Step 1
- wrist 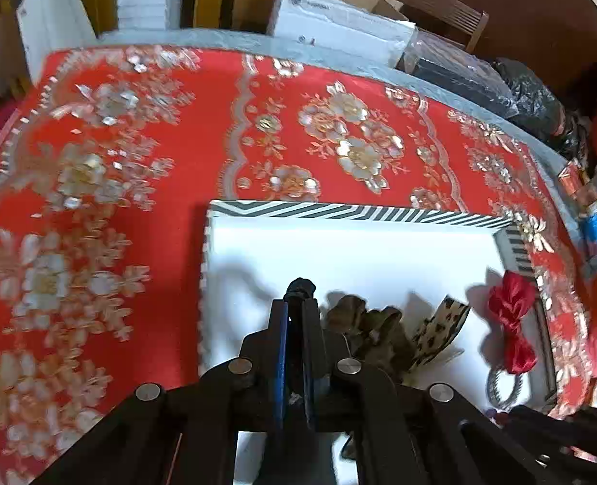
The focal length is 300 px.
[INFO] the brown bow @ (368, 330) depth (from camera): 192 millimeters.
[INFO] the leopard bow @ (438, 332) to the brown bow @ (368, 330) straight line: 59 millimeters.
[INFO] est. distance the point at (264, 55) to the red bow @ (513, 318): 422 millimeters.
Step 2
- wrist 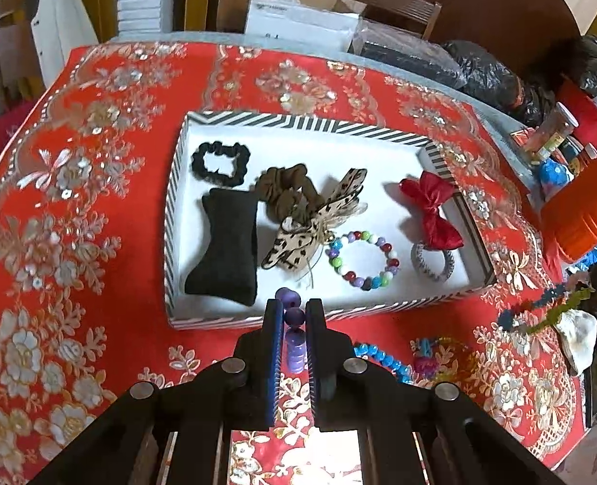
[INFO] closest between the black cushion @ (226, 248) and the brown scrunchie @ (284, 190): The black cushion.
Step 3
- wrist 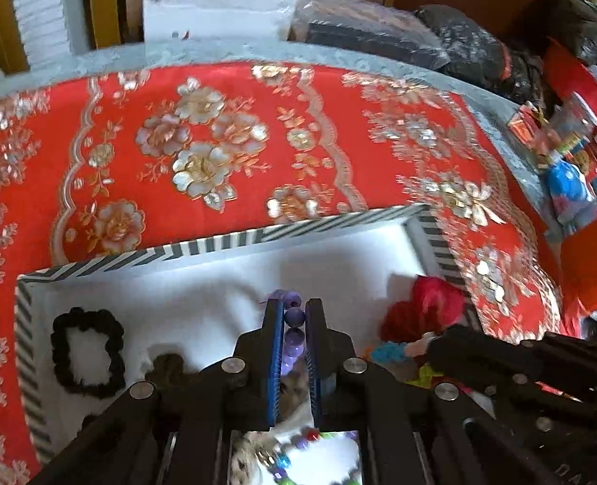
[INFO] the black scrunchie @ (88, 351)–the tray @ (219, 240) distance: 126 millimeters.
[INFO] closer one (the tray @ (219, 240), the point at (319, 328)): The point at (319, 328).
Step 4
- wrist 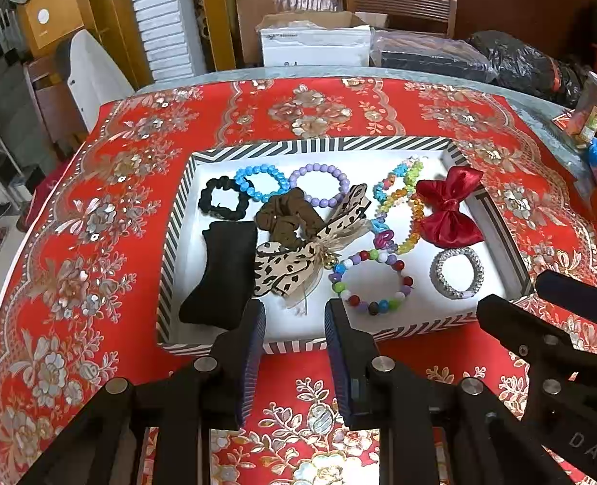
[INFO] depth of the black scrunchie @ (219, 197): 329 millimeters.
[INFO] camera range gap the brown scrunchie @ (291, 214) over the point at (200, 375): 201 millimeters.
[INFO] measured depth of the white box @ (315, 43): 567 millimeters.
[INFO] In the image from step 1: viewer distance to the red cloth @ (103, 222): 202 millimeters.
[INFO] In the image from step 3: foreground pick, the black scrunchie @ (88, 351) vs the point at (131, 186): The black scrunchie @ (88, 351).
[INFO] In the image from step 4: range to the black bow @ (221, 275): 232 millimeters.
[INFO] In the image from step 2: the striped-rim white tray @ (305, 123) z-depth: 332 millimeters.
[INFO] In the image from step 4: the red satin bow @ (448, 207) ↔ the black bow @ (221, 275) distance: 236 millimeters.
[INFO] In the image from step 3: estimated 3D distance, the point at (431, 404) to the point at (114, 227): 236 millimeters.
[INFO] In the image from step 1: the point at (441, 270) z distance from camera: 261 millimeters.
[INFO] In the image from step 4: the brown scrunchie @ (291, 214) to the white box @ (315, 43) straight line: 518 millimeters.
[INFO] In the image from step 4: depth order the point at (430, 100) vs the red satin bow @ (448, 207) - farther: The point at (430, 100).
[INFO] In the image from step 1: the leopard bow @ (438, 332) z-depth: 199 millimeters.
